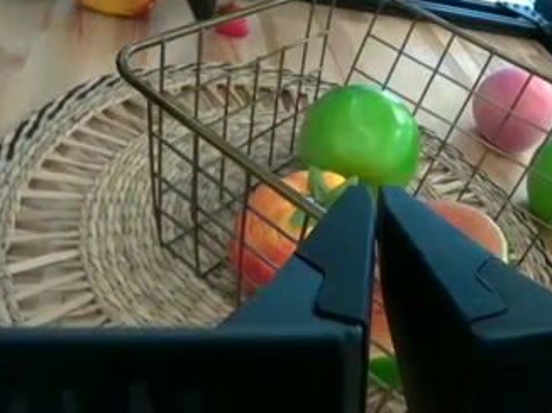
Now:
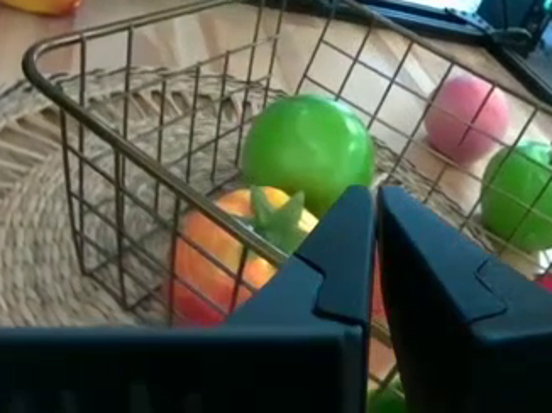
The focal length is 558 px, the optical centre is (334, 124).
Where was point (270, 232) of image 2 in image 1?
[324, 208]
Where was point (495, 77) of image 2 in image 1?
[542, 67]
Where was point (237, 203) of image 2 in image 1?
[299, 181]
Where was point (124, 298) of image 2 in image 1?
[197, 266]
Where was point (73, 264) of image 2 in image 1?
[154, 236]
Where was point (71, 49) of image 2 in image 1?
[152, 50]
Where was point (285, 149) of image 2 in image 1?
[337, 136]
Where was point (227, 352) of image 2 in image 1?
on the gripper
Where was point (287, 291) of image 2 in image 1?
on the gripper
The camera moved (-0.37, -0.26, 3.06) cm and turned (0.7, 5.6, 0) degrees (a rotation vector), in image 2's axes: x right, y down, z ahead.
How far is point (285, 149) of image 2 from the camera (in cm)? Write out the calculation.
In image 1: (337, 136)
Lens distortion: small
Corrected for the turn = (337, 136) rotated by (-0.7, -5.6, 0) degrees = (282, 143)
Parallax in y = 143 - 149 = -6 px, too small to triangulate
Depth by eye: about 30.1 cm
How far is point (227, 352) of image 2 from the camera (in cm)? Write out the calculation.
In image 1: it moves with the camera, so can't triangulate
Depth by eye: about 3.5 cm
